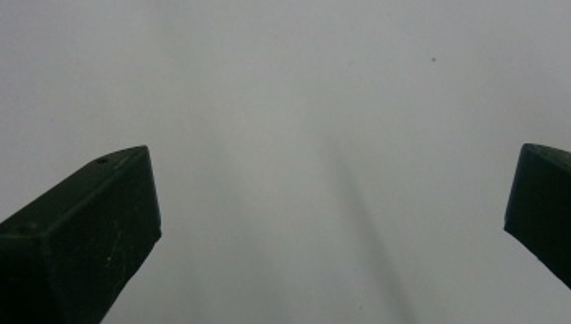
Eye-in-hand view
Can you tell how far point (451, 279) is from the camera? [centimeters] No need to be exact. 17
Now determine: point (438, 288) or point (5, 158), which is farther from the camera? point (5, 158)
Could you estimate how far point (169, 105) is from the camera? [centimeters] No need to be exact. 22
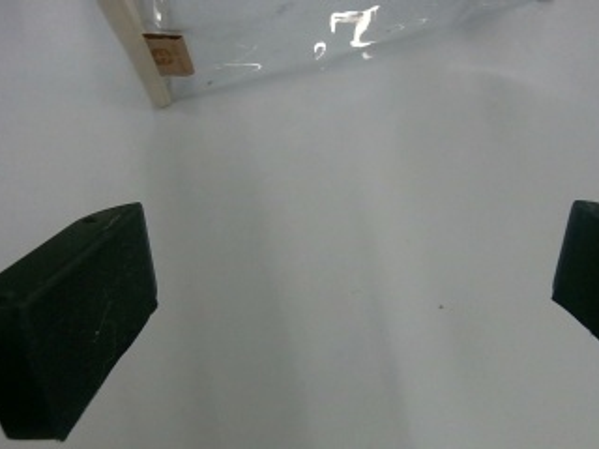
Can you tell how far point (169, 337) is from the camera? [centimeters] No need to be exact. 24
Now determine: point (485, 380) or point (109, 217), which is farther from the camera? point (485, 380)
Could you estimate how far point (253, 272) is from the camera? [centimeters] No need to be exact. 24
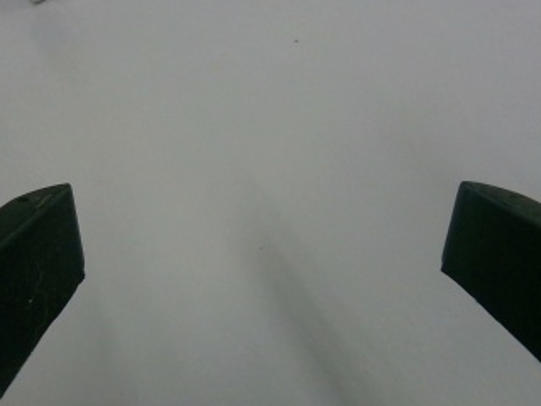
Can you tell how far point (421, 22) is from the camera? [centimeters] No need to be exact. 26
Now determine: point (452, 58) or point (171, 308), which is farther from the camera? point (452, 58)
Could you estimate how far point (87, 388) is from the camera? [centimeters] No need to be exact. 16
